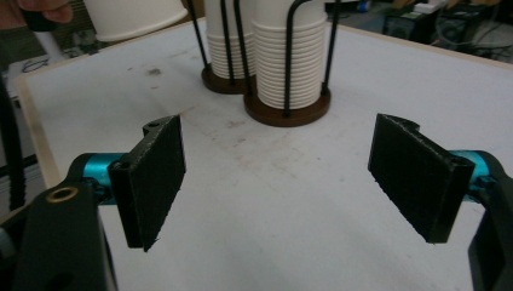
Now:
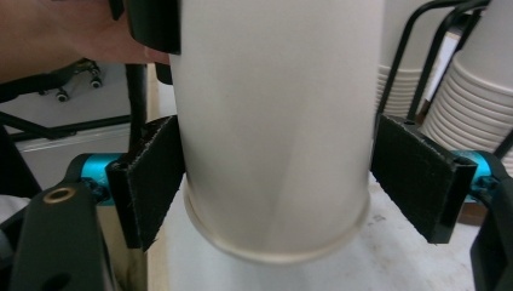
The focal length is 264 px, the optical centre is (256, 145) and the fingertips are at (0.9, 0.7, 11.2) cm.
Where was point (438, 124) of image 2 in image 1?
[261, 67]
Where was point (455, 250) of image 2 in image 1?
[289, 142]
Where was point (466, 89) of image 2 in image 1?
[263, 36]
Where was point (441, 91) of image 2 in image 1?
[254, 44]
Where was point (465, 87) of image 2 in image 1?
[263, 35]
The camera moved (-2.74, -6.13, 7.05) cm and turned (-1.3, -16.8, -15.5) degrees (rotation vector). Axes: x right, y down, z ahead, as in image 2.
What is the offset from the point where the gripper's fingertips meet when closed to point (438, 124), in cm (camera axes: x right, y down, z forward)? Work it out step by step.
Same point in image 1: (261, 67)
Lens distortion: small
Corrected for the turn = (261, 67) rotated by (1.3, 16.8, 15.5) degrees = (364, 71)
Parallax in x = 364 - 438 = -74 px
Pixels from centre = 364 - 256 = 108 px
Depth = (focal length · move right - pixels from centre · move ahead) / parallax = (264 · (-2.74) - 108 · 7.05) / (-74) = (-723.36 - 761.4) / (-74) = -1484.76 / (-74) = 20.1 cm
Right of the camera ≈ 14.1 cm
Down from the camera ≈ -1.6 cm
From the fingertips = (right, down, depth) - fingertips = (14.1, -1.6, 20.1) - (0.9, 0.7, 11.2) = (13.2, -2.3, 8.9) cm
If I closed now, would that point be between the fingertips? no
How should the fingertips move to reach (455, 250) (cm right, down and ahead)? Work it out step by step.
Same point in image 1: (289, 142)
Lens distortion: small
Corrected for the turn = (289, 142) rotated by (1.3, 16.8, 15.5) degrees = (373, 156)
Parallax in y = 156 - 250 = -94 px
Pixels from centre = 156 - 145 = 11 px
Depth = (focal length · move down - pixels from centre · move ahead) / parallax = (264 · (-6.13) - 11 · 7.05) / (-94) = (-1618.32 - 77.55) / (-94) = -1695.87 / (-94) = 18.0 cm
Right of the camera ≈ 13.7 cm
Down from the camera ≈ 7.3 cm
From the fingertips = (right, down, depth) - fingertips = (13.7, 7.3, 18.0) - (0.9, 0.7, 11.2) = (12.8, 6.6, 6.8) cm
If I closed now, would that point be between the fingertips? no
